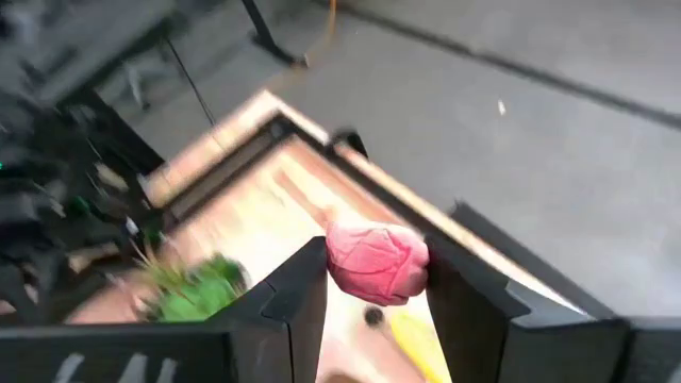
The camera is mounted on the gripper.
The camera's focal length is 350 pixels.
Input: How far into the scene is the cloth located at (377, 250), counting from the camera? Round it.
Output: about 10 cm
